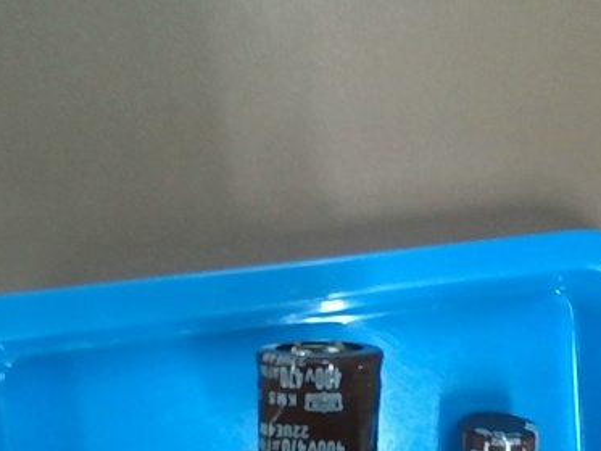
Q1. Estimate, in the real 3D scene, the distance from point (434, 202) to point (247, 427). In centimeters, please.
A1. 10.9 centimeters

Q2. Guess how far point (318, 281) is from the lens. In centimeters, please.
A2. 19.7 centimeters

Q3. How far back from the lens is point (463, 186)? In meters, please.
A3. 0.235 meters

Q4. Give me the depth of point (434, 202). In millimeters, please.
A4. 234 millimeters

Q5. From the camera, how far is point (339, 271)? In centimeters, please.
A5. 19.8 centimeters

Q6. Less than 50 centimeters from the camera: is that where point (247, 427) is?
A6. yes

